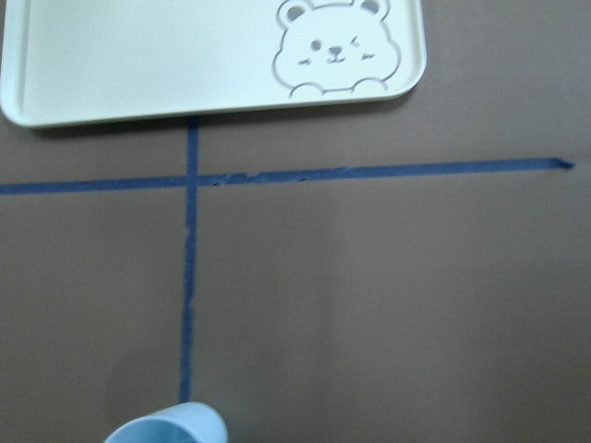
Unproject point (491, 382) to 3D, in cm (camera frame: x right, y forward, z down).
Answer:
(15.1, 33.0, 12.6)

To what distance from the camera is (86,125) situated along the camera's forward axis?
38.5cm

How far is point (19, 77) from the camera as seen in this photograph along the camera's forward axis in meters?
0.395

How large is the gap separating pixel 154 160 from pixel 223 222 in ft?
0.276

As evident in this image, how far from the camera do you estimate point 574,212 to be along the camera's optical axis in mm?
348

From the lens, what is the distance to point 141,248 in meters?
0.363

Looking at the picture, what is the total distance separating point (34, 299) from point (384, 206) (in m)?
0.306

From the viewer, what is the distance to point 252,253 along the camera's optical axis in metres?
0.357

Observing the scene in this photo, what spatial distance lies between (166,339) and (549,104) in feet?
1.239

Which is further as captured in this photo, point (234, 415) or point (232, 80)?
point (232, 80)

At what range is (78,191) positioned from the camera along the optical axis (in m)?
0.375

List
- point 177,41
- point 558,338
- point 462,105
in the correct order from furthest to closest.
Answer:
point 177,41, point 462,105, point 558,338

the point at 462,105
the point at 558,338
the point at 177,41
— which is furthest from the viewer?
the point at 177,41

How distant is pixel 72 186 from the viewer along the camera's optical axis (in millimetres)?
376

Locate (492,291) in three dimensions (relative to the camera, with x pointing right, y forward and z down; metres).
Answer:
(0.157, 0.342, 0.057)

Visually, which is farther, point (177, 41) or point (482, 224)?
point (177, 41)

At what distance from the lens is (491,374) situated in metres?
0.331

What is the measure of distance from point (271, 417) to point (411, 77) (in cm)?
30.7

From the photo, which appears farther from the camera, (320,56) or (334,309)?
(320,56)

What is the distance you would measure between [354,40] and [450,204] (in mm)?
169

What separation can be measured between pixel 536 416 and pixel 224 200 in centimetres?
29.9

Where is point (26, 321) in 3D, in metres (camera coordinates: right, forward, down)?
(-0.227, 0.358, 0.086)

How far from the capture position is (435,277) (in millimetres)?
346
